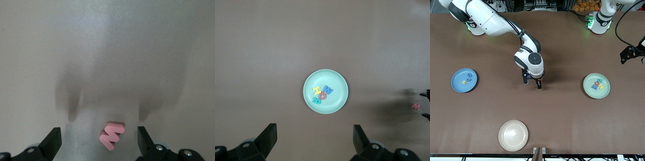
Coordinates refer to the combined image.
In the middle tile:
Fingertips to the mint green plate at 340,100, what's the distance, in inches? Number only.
17.2
